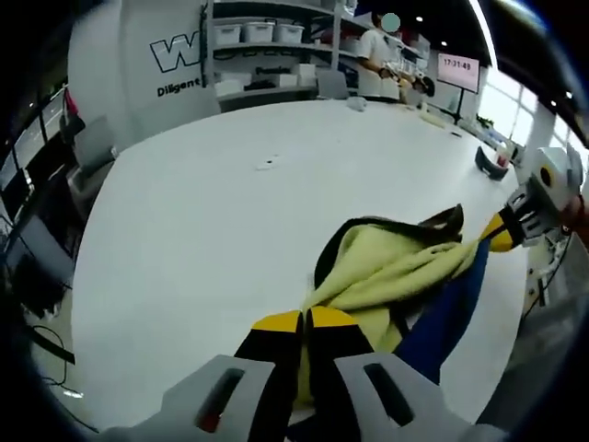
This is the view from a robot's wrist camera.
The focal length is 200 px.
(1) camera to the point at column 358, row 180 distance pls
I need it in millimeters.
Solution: Approx. 364 millimetres
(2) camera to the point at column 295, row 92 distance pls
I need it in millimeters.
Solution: Approx. 2367 millimetres
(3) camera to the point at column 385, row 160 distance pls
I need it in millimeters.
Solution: Approx. 438 millimetres
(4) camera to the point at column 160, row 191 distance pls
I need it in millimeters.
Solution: Approx. 328 millimetres
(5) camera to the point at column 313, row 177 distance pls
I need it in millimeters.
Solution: Approx. 363 millimetres
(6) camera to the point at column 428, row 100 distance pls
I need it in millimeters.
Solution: Approx. 1501 millimetres
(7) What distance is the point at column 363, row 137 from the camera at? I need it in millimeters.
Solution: Approx. 547 millimetres
